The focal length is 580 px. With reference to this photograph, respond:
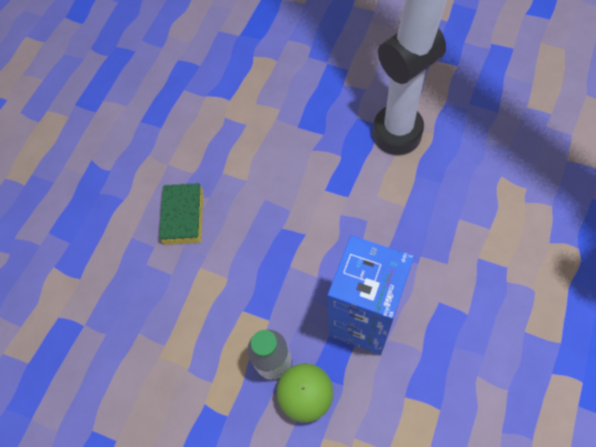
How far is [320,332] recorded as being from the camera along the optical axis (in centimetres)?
80.4

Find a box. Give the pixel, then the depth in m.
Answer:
(367, 293), 0.623 m

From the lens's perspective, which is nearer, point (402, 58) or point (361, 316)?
point (361, 316)

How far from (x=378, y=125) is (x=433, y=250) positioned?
0.700 feet

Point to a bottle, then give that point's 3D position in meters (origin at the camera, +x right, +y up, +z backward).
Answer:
[269,354], at (-0.033, -0.153, -0.674)

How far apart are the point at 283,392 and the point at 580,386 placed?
38.9cm

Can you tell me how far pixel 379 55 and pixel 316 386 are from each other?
1.418ft

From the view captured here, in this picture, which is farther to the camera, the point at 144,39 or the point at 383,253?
the point at 144,39

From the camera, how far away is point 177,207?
0.869 meters

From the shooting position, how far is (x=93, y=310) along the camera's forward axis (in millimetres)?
838

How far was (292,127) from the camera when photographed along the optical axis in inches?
37.28

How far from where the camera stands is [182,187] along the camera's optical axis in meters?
0.882

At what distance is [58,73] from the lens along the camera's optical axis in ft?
3.361

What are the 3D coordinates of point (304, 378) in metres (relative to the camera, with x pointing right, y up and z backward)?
(0.009, -0.192, -0.715)

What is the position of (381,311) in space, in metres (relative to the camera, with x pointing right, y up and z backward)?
(0.089, -0.094, -0.614)

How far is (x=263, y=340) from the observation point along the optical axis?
0.677m

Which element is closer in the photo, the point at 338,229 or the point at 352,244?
the point at 352,244

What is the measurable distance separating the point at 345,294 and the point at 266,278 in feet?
0.779

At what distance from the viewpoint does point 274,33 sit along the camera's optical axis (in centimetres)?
103.1
